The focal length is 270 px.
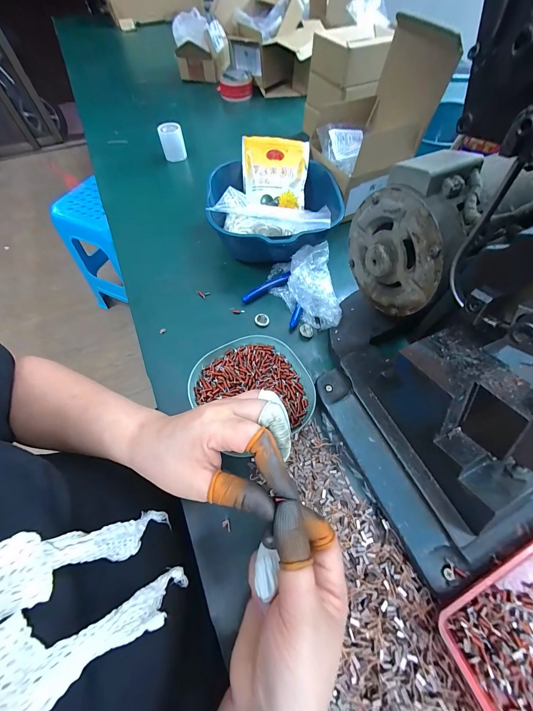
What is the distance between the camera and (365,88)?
522 mm

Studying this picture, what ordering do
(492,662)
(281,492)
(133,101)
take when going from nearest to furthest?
(281,492), (492,662), (133,101)

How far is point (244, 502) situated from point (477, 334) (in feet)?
0.769

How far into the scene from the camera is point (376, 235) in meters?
0.285

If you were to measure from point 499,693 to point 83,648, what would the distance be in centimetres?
29.9

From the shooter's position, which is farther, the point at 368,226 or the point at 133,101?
the point at 133,101

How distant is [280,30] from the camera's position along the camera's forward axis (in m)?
0.646

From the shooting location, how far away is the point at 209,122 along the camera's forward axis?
0.769 m

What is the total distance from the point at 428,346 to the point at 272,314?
8.41 inches

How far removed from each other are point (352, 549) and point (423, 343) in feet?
0.662

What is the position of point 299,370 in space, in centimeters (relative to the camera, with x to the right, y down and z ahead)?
(4.0, 1.9, 33.0)

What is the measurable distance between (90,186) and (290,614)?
130.3cm

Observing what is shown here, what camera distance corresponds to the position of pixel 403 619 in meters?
0.223

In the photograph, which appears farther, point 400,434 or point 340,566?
point 400,434

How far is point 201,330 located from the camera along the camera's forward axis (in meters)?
0.389

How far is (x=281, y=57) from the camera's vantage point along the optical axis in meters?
0.685

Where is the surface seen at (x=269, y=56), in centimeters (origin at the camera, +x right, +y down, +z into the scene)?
(0.8, -74.9, 67.2)

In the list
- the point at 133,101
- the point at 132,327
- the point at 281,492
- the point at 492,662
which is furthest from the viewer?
the point at 132,327

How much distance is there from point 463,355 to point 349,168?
0.350 metres

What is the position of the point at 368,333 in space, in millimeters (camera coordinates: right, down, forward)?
(131, -28, 345)

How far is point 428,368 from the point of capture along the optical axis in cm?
21.5

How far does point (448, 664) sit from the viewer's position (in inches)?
8.29

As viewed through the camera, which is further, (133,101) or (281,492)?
(133,101)
